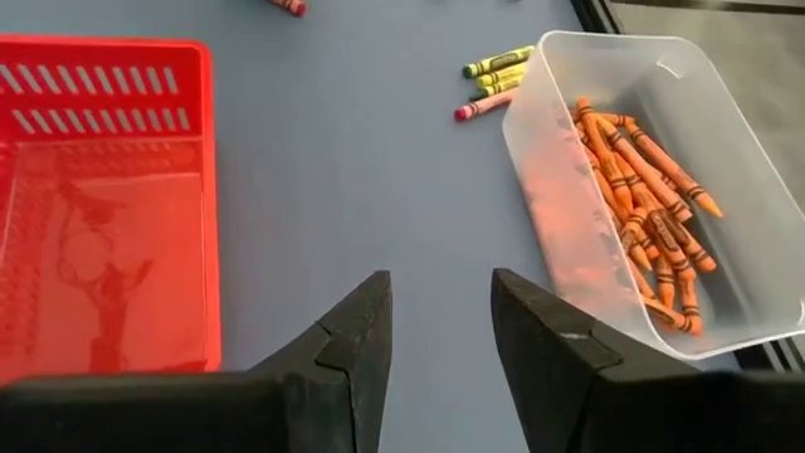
alignment move for the red tray at <110, 300>, in m? Round it. Digits only. Use signs: + is right and up.
[-0.14, -0.04]
Where's the orange crayon at <669, 167> relative to the claw, left or right?
right
How far forward of the tool tip is the red tray at <110, 300>, along the tool axis, in m? Round it. Digits only.
0.06
